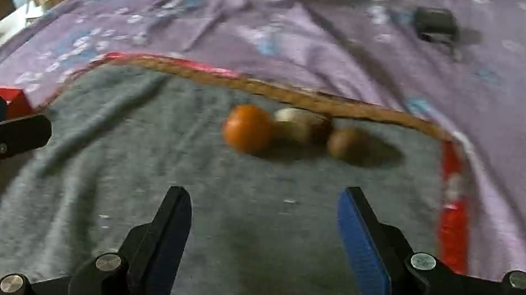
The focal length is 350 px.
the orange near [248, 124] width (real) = 3.4cm
